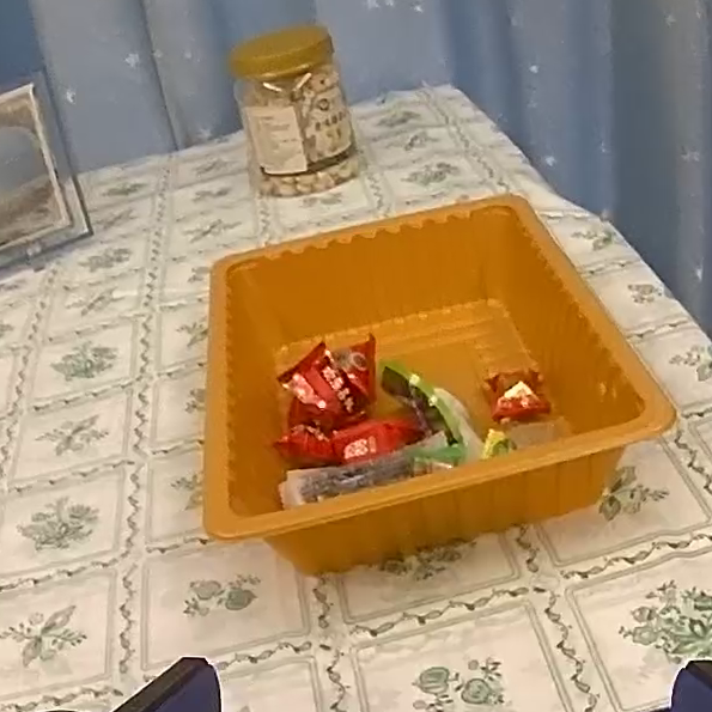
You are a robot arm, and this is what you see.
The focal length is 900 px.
If you push the orange basket near (464,287) toward the centre of the photo, on which side of it are you, left or right?
Answer:
right
Suppose the orange basket near (464,287) gets nudged to the left in the picture; would it end up more centred?
Answer:
yes
If this image were a map with north pointing down, which of the gold lid near (292,49) or the red snack near (332,401) would lie further north?
Answer:
the red snack
